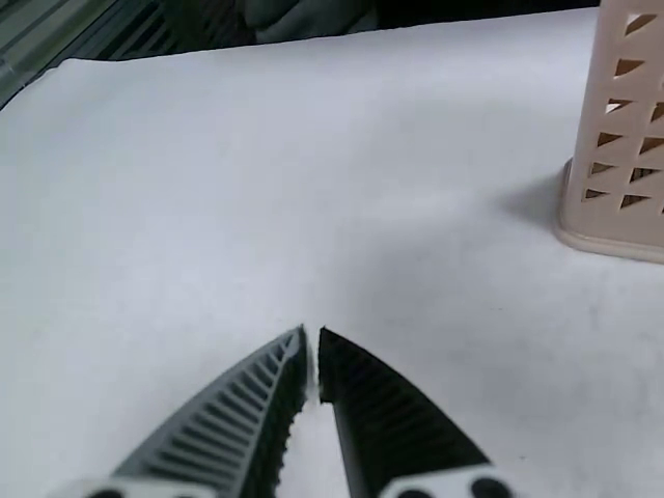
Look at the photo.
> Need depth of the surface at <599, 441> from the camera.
The depth is 162 millimeters.
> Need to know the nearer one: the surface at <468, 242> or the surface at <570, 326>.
The surface at <570, 326>, I think.
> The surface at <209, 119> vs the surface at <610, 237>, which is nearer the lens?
The closer one is the surface at <610, 237>.
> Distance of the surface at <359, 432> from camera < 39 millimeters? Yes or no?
No
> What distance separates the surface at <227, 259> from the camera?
Looks like 246 millimeters.
